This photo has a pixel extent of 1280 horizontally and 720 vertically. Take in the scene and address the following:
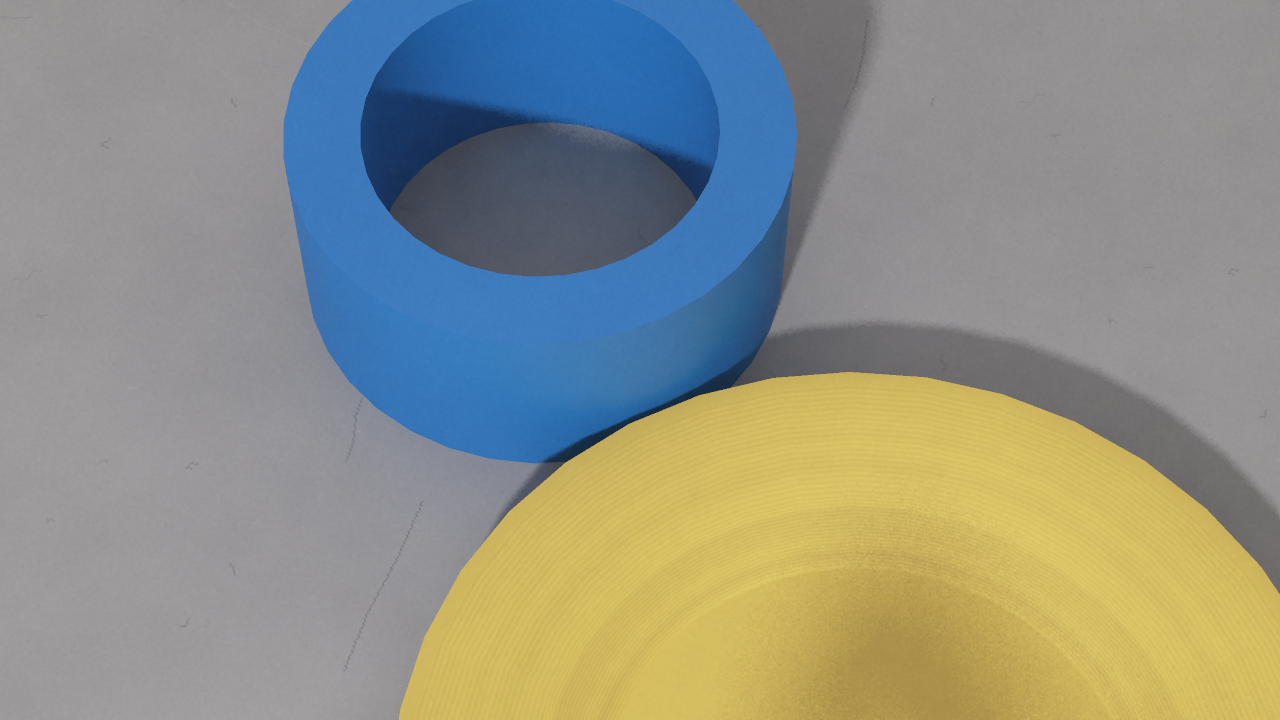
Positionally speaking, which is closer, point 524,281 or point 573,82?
point 524,281

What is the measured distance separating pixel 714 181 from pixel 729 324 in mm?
30

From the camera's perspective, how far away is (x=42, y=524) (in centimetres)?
54.5

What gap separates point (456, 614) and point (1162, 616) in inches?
5.65

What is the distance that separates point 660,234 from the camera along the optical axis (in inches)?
23.07

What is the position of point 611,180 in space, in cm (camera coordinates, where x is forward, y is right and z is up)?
(59.4, -0.7, 4.2)

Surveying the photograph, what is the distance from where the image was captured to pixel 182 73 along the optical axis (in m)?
0.61

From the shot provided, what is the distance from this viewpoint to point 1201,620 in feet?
1.71

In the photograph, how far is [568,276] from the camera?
1.712 feet

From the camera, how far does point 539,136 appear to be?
0.60m

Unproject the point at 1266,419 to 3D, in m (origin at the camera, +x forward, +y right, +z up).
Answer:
(0.561, 0.137, -0.013)

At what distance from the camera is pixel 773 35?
617 millimetres

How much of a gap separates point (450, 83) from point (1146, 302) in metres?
0.16

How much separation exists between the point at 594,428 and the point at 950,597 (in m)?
0.08

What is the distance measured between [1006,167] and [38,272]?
8.79 inches

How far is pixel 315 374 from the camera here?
1.854ft

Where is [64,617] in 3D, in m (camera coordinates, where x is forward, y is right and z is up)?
(0.533, -0.120, -0.054)

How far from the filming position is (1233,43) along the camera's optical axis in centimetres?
61.7

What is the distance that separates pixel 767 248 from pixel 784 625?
78 millimetres

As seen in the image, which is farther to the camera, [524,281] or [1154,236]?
[1154,236]
